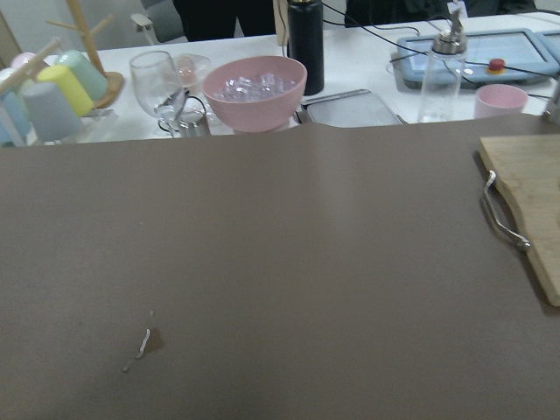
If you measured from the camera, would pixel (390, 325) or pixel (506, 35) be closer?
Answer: pixel (390, 325)
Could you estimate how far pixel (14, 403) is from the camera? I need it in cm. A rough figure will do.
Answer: 34 cm
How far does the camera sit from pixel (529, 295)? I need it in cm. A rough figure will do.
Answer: 36 cm
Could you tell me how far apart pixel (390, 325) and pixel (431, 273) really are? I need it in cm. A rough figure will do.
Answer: 7 cm
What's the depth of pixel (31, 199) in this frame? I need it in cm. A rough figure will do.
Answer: 54 cm
